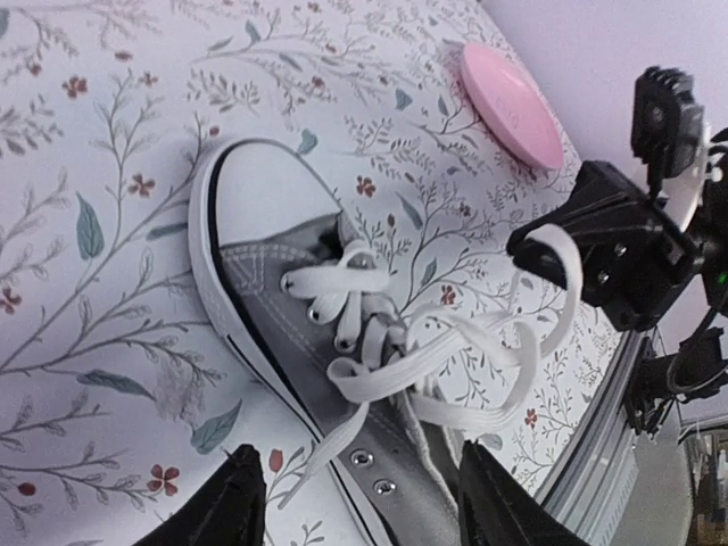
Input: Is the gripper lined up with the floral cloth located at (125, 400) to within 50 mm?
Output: no
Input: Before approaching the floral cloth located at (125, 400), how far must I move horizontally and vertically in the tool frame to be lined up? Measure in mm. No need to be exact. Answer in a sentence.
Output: Go 100 mm left and 23 mm down.
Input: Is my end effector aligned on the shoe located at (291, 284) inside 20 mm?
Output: no
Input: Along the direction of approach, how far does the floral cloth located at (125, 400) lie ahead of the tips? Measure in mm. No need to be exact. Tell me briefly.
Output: 38 mm in the pointing direction.
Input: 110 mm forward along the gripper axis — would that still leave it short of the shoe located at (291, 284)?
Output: no
